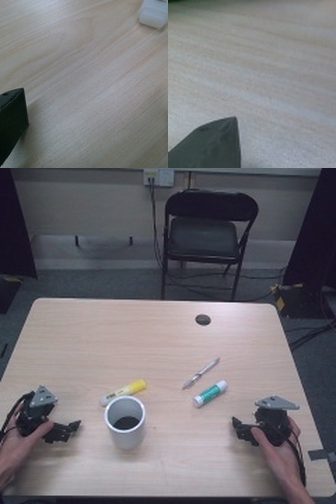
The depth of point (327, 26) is 13.5 cm.
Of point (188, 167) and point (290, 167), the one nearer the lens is point (188, 167).
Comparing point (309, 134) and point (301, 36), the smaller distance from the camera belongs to point (309, 134).
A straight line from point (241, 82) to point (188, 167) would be 6.6 cm long.
